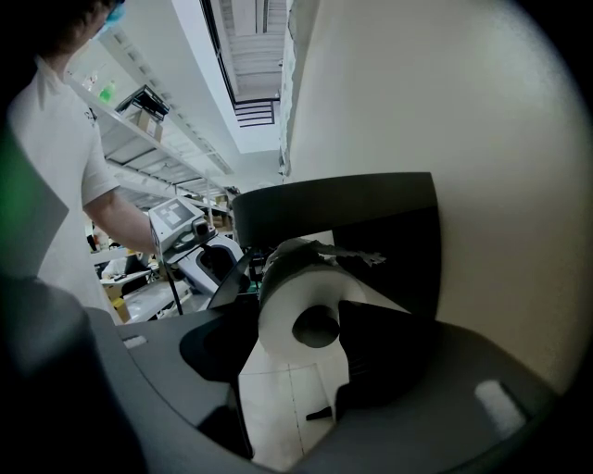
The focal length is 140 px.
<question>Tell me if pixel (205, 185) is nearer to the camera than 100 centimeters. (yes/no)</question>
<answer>No.</answer>
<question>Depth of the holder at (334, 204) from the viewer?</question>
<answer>4.7 centimeters.</answer>
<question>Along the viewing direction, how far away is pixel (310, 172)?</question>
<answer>33.4 centimeters.</answer>
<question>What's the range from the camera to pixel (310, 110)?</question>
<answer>24.3 centimeters.</answer>
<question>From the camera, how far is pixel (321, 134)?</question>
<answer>21.9 centimeters.</answer>
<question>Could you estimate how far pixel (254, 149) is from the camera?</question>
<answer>245.5 centimeters.</answer>
